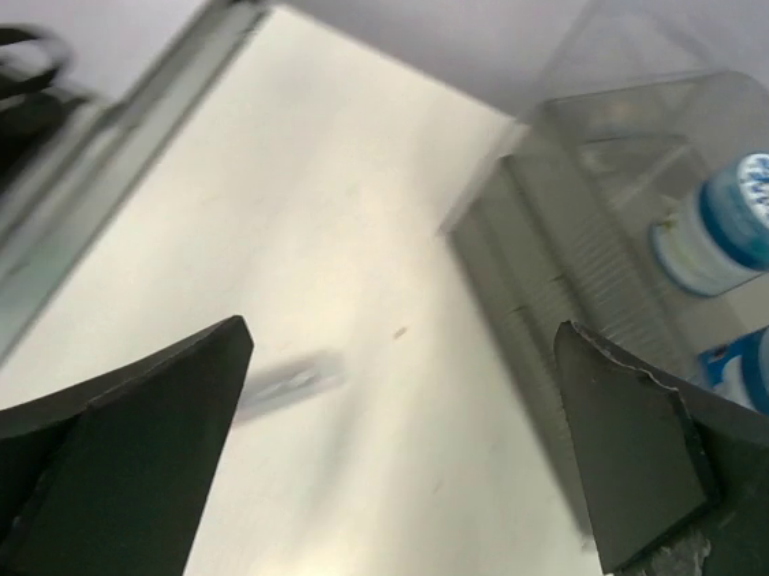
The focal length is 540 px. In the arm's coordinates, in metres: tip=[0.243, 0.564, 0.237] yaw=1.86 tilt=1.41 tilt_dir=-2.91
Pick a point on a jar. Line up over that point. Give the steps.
Jar: at (745, 220)
Where the gripper would land: (295, 461)
Error right in the picture: about 0.194 m
Error up in the picture: about 0.104 m
Picture right, in the arm's axes = (cos(yaw), sin(yaw)) = (cos(1.86), sin(1.86)) = (-0.285, 0.958)
Picture up, in the arm's axes = (-sin(yaw), cos(yaw)) = (-0.958, -0.285)
Move = error right * picture right + error up * picture up = 0.194 * (-0.285, 0.958) + 0.104 * (-0.958, -0.285) = (-0.155, 0.156) m
Goal = tip + move = (0.243, 0.564) + (-0.155, 0.156) = (0.088, 0.720) m
Distance to move = sqrt((-0.155)^2 + 0.156^2) = 0.220 m
Lined up already (within 0.02 m)? 0.220 >= 0.02, so no
